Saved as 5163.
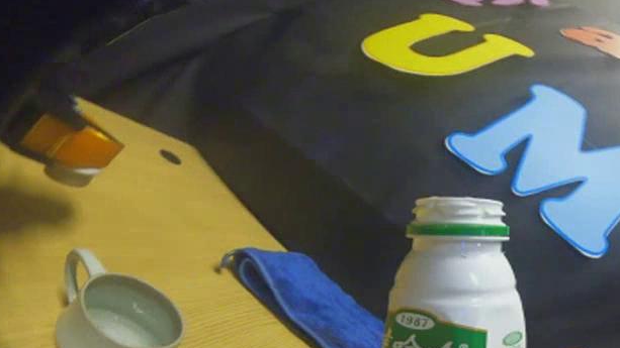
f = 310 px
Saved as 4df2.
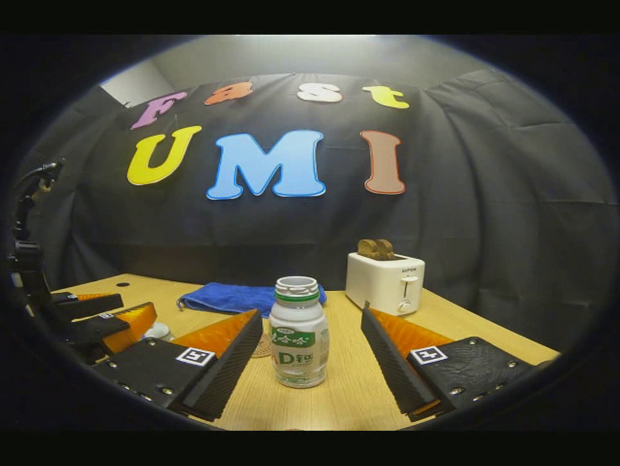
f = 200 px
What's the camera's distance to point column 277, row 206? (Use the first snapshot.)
roughly 57.9 cm
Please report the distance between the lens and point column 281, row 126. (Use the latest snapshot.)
roughly 54.1 cm
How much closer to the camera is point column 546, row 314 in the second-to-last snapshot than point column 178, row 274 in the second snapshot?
22.6 cm
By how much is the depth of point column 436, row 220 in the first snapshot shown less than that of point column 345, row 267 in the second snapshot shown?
47.1 cm
